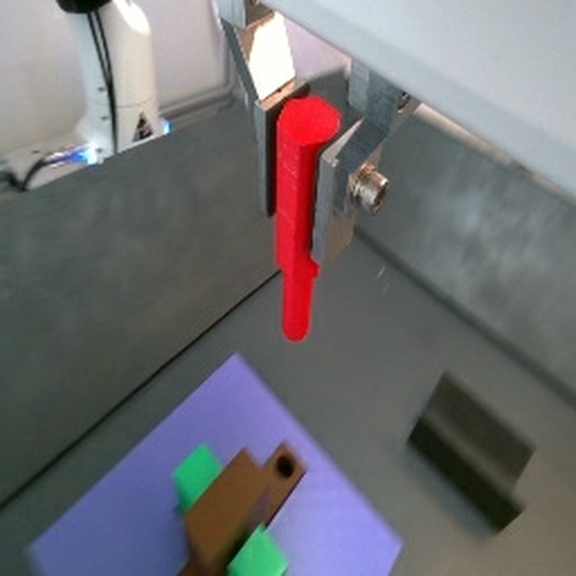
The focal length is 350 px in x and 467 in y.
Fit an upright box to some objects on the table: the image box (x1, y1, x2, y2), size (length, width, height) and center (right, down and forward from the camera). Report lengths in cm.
black block: [410, 374, 533, 529]; [11.9, 8.8, 4.9]; [22.2, 14.3, 42.7] cm

